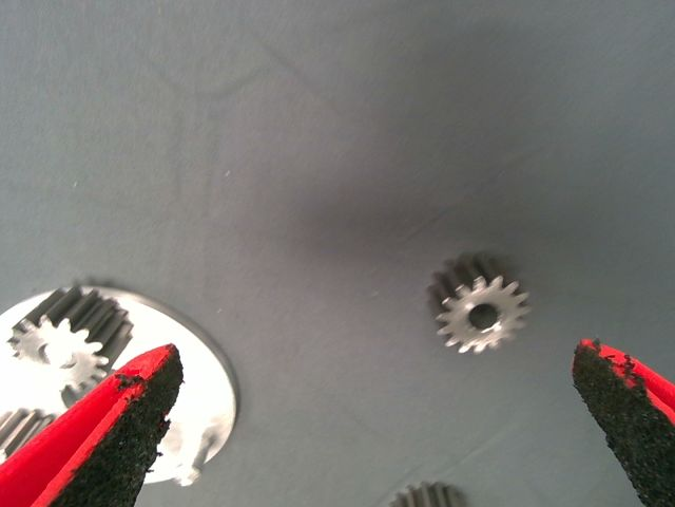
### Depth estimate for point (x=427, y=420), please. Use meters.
0.249 meters

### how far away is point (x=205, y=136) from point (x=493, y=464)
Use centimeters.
26.9 centimeters

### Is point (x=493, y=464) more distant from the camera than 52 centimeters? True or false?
false

